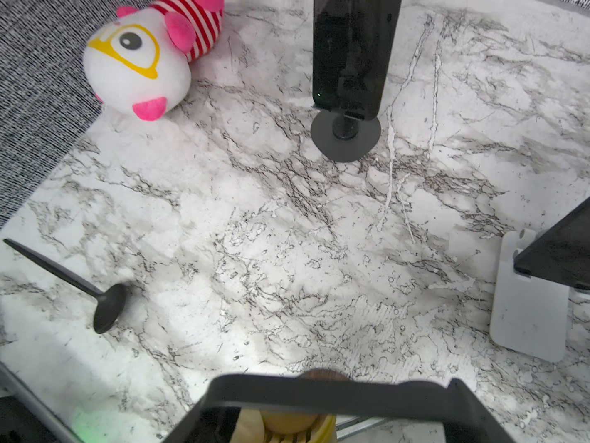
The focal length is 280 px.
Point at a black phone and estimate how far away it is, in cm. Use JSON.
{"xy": [354, 25], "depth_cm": 23.3}
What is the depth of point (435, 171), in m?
0.324
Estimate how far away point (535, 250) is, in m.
0.223
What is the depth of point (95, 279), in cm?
31.9
